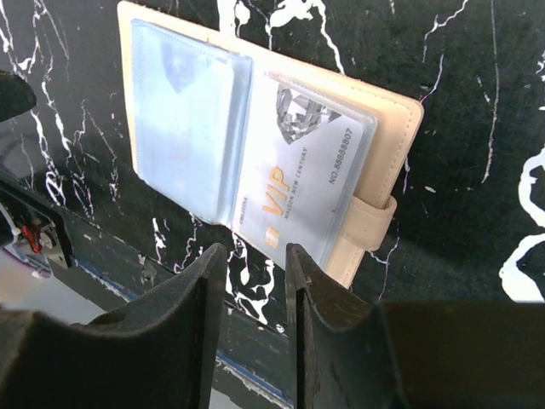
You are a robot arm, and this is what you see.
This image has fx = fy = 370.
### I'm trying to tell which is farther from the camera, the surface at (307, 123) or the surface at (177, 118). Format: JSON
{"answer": "surface at (177, 118)"}

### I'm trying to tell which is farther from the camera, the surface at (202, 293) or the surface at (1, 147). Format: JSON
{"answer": "surface at (1, 147)"}

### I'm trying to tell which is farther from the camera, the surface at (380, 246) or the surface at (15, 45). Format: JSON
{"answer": "surface at (15, 45)"}

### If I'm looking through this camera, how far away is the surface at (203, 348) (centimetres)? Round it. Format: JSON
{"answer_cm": 11}

